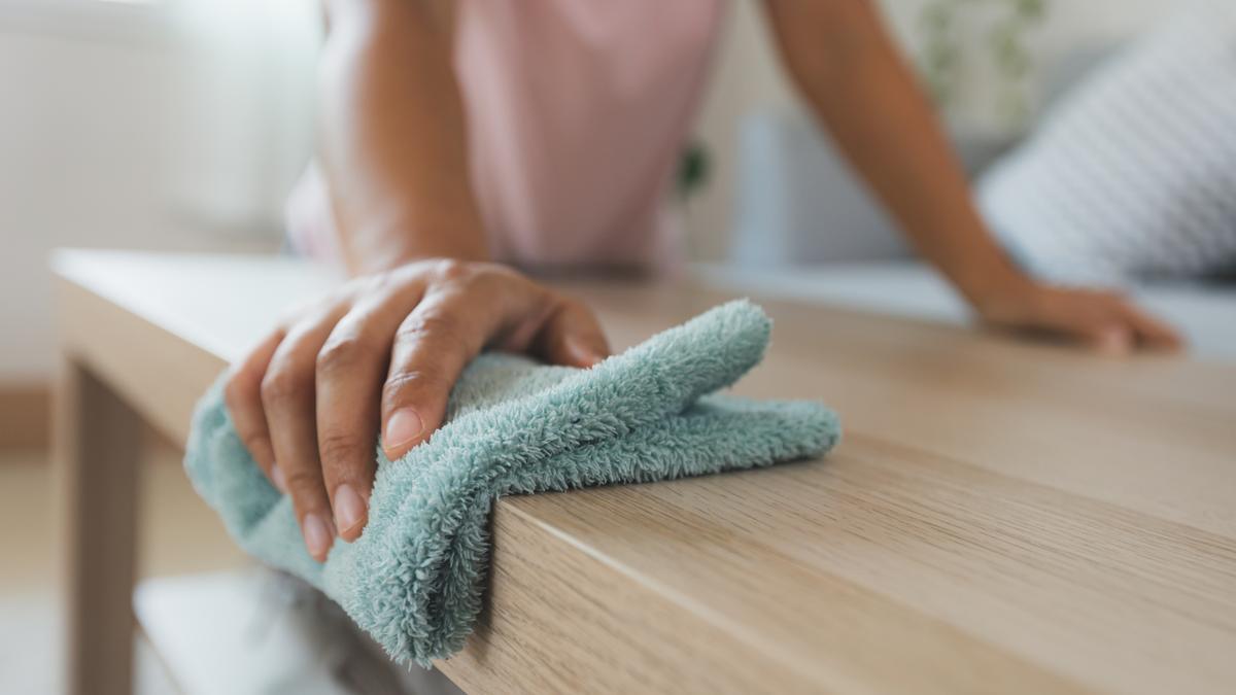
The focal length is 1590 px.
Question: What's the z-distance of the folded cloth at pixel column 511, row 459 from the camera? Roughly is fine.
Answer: 51 centimetres.

